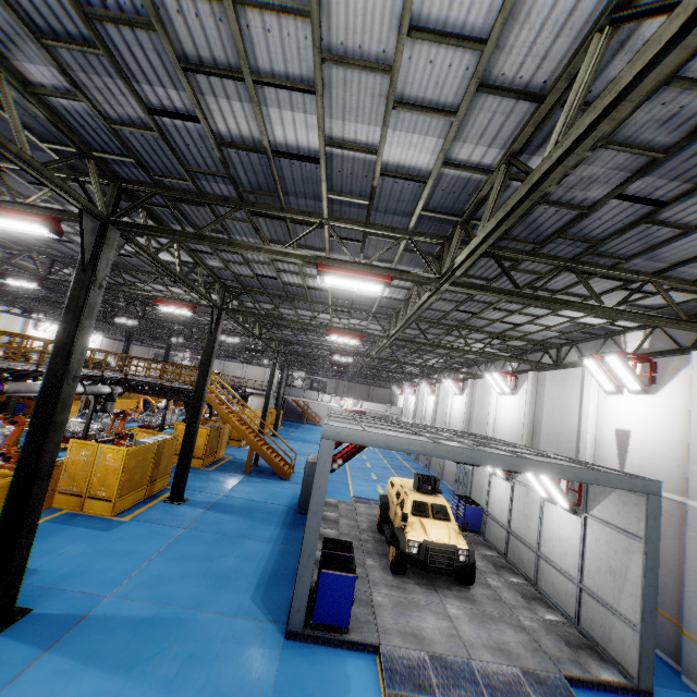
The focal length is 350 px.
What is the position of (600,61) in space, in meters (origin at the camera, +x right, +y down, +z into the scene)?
(2.49, -2.84, 3.45)

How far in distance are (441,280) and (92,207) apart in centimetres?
751

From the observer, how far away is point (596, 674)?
764 centimetres

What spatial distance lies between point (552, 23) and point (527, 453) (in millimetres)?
9578

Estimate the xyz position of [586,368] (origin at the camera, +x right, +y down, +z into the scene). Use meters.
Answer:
(8.41, 0.71, 12.31)

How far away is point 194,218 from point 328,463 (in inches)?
283

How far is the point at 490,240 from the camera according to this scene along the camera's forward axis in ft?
18.0

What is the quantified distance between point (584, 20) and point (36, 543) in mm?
14831

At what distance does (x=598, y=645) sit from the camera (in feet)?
28.4

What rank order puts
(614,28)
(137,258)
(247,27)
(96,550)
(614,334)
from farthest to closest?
1. (137,258)
2. (614,334)
3. (96,550)
4. (247,27)
5. (614,28)

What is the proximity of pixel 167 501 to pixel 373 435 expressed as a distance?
10.5 metres

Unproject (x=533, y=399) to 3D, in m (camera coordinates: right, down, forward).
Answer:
(8.86, 2.43, 16.72)

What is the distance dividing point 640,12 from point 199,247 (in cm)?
1118

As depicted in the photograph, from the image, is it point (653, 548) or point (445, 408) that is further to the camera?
point (445, 408)

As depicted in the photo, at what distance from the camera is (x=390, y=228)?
7.91 meters

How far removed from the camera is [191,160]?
6.74 metres

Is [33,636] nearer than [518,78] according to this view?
No

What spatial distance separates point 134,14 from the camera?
4094mm

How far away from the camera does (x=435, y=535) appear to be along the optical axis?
1060cm

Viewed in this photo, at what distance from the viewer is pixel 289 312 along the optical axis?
18.6 meters

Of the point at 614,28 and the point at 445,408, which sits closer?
the point at 614,28

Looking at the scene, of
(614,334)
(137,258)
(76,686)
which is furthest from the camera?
(137,258)

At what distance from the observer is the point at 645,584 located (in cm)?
780
